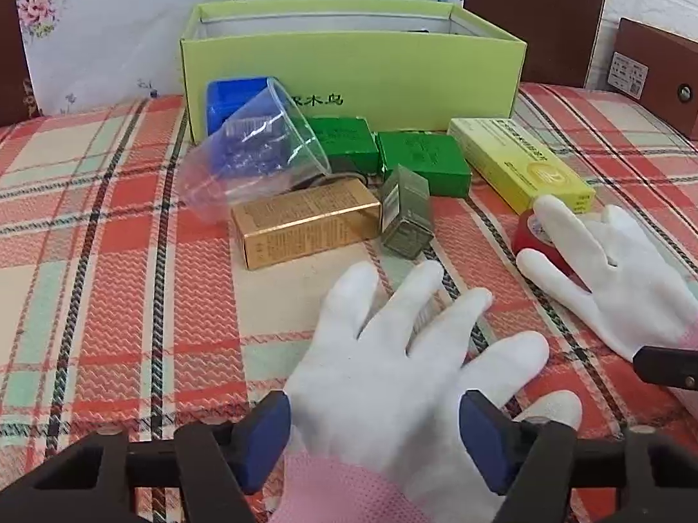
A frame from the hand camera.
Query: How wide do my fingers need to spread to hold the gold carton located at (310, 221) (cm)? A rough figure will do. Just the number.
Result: 4
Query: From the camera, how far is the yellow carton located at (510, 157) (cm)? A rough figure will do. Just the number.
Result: 34
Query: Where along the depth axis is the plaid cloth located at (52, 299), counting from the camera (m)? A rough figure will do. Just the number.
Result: 0.23
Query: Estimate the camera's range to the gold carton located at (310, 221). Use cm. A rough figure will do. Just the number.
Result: 26
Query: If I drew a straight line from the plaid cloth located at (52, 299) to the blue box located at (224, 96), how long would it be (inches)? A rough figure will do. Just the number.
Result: 7
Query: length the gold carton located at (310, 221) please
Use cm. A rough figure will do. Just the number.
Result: 8
